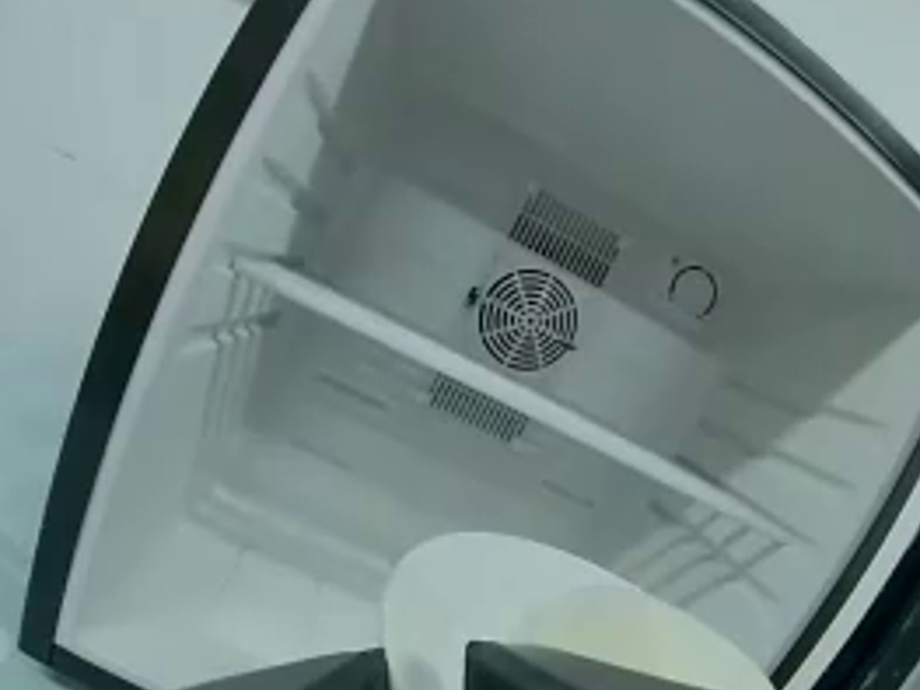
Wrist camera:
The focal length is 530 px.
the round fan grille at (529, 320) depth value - 41.0 cm
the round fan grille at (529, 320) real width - 8.2 cm
